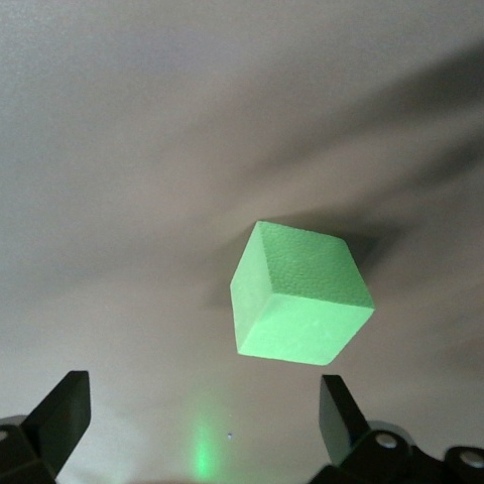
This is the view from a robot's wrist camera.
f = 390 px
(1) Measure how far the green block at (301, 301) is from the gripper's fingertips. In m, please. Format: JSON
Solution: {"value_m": 0.069}
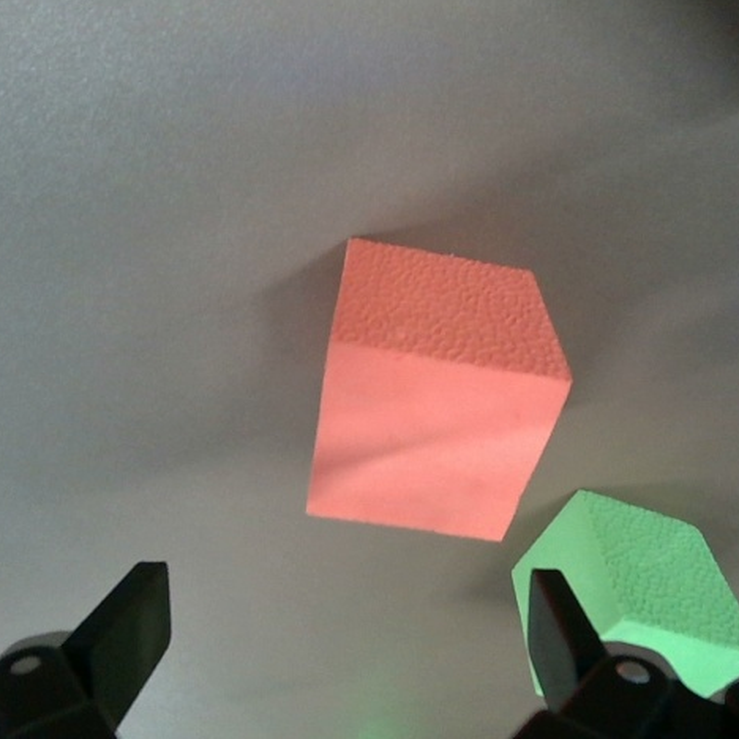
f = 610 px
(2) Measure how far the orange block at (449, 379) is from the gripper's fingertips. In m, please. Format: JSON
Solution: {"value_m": 0.066}
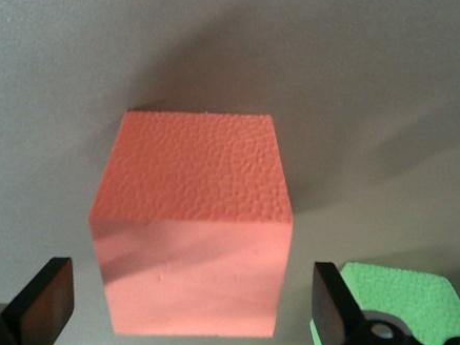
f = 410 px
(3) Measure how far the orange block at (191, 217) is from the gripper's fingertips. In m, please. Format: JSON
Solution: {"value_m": 0.058}
